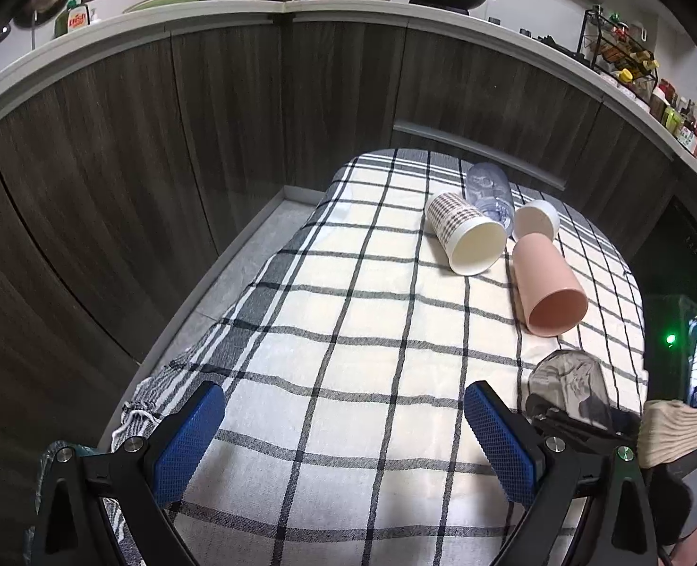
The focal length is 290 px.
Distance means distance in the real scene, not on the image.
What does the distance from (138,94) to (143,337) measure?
0.548 meters

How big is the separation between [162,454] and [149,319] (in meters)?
0.683

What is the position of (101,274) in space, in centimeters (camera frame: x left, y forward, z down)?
(47.6, 41.1, -2.5)

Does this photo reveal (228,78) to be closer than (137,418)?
No

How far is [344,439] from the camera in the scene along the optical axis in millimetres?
181

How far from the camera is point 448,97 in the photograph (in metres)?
0.679

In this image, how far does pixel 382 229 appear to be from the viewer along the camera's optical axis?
347mm

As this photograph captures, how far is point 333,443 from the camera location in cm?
17.6

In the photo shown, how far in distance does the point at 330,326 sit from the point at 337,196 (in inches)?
8.19

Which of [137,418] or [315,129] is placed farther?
[315,129]

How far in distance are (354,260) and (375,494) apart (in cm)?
22.5

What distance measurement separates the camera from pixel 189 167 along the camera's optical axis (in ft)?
1.892

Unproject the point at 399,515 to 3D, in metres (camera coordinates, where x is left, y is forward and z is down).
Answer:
(-0.036, 0.147, 0.155)

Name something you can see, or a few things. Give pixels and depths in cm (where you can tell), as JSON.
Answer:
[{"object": "handle bar", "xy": [480, 153], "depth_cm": 76.4}, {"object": "rack", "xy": [622, 56]}, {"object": "cloth", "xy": [348, 359], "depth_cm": 23.1}, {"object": "green light", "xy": [669, 340]}]

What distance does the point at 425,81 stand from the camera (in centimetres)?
66.5

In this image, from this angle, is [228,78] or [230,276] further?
[230,276]

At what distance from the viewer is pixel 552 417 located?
0.459ft

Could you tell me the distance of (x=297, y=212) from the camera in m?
1.107
